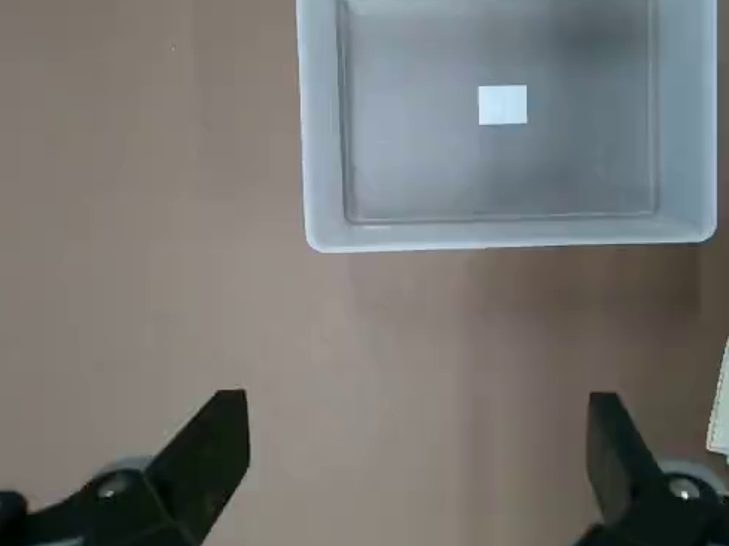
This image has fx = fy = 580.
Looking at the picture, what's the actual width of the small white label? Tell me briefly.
For the small white label, the width is 4.5 cm.

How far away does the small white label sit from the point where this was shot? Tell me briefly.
The z-distance from the camera to the small white label is 54.8 cm.

